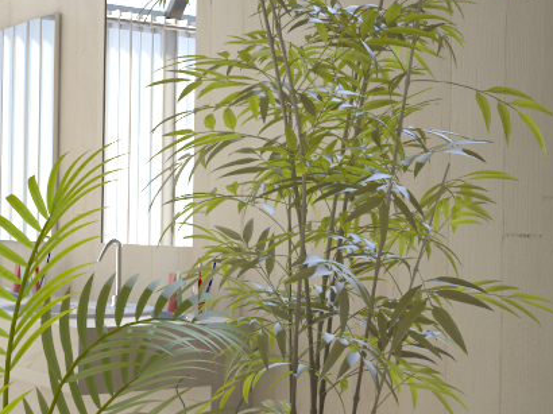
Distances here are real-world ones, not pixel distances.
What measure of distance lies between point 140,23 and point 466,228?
5.81 ft

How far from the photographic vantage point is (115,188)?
4.20 metres

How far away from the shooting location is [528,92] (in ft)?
8.31

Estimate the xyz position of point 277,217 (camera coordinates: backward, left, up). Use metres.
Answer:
(-3.34, 0.00, -0.03)

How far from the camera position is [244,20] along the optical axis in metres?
3.51

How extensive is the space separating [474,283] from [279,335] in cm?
36

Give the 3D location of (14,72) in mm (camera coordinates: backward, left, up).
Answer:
(-4941, 1056, 544)

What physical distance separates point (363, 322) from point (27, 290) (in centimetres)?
83

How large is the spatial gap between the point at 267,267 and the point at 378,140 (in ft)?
1.50

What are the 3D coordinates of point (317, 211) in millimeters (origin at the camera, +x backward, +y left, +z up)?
(-3176, -110, -11)

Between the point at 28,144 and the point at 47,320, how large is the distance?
2.93 metres

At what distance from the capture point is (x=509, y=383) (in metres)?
2.56

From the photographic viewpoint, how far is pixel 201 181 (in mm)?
3695

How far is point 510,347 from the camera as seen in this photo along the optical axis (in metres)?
2.56

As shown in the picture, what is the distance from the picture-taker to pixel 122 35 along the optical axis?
13.7 feet

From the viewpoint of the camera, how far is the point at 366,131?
2.19m

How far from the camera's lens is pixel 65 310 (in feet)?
6.44

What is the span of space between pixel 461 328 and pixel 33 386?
220 centimetres
